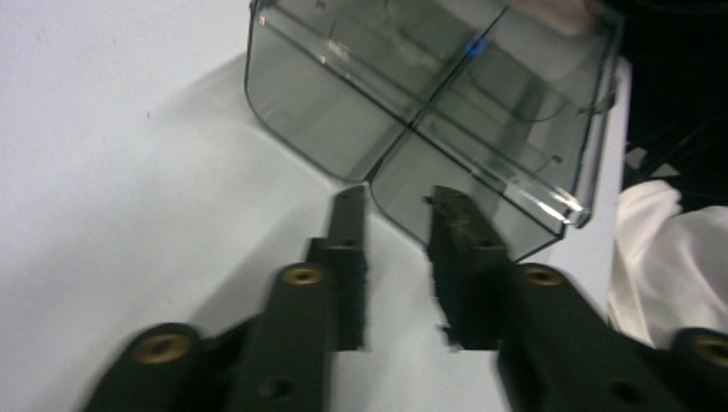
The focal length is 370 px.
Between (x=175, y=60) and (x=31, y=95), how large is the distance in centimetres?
5.1

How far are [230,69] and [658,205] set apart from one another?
1.089 ft

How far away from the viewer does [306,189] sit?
14.6 centimetres

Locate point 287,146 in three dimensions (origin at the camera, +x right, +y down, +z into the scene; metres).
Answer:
(-0.031, -0.025, 0.154)

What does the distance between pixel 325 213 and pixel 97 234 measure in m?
0.07

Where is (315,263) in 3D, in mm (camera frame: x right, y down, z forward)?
(-10, 12, 75)

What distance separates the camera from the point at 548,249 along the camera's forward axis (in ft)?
0.58

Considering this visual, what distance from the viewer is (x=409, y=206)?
14.1 cm

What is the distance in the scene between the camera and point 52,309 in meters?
0.10

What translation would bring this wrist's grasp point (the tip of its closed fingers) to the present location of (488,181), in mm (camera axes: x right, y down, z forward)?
(28, -15, 0)

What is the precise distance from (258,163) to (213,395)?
0.10m

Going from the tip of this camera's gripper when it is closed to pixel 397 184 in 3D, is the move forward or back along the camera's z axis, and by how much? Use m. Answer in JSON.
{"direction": "forward", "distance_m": 0.023}

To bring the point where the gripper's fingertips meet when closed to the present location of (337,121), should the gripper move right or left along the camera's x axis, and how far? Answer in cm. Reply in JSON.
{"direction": "left", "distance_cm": 1.9}

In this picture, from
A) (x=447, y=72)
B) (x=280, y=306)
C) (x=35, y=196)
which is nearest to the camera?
(x=280, y=306)

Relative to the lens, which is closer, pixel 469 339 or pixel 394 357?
pixel 469 339

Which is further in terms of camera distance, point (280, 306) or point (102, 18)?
point (102, 18)

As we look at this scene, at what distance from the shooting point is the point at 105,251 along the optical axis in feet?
0.36

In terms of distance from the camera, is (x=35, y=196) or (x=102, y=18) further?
(x=102, y=18)

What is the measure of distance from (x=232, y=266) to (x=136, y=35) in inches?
4.38

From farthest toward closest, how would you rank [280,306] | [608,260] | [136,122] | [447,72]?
[447,72], [608,260], [136,122], [280,306]

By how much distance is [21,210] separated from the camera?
10.8cm

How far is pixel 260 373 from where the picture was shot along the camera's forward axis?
0.162ft

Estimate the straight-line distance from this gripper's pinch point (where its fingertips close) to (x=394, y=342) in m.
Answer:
0.04

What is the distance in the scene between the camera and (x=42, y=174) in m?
0.12

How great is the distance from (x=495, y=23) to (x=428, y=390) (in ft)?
0.77

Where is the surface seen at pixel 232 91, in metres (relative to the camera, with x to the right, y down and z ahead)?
(-0.056, -0.049, 0.158)

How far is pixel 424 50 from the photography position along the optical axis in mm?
224
